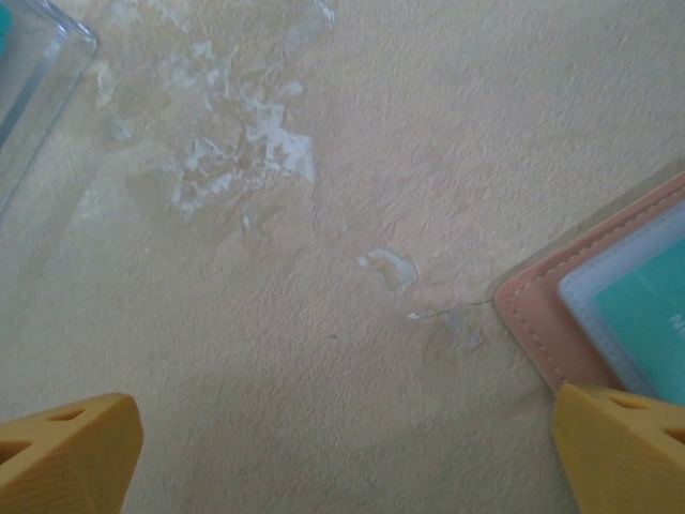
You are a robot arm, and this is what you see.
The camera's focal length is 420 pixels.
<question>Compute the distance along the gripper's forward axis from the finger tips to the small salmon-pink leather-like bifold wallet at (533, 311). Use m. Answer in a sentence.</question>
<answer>Depth-wise, along the approach, the small salmon-pink leather-like bifold wallet at (533, 311) lies in front of the fingers by 0.015 meters.</answer>
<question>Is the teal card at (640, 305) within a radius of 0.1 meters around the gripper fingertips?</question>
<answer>yes</answer>
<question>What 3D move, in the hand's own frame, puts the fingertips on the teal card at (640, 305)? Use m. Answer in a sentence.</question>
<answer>It's 0.066 meters to the right, 0.021 meters up and 0.009 meters forward.</answer>
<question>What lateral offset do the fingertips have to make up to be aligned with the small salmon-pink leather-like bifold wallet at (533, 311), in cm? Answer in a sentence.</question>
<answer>The left/right displacement of the small salmon-pink leather-like bifold wallet at (533, 311) relative to the tool tip is 4.6 centimeters to the right.</answer>
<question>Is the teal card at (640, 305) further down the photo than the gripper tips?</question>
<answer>No.</answer>
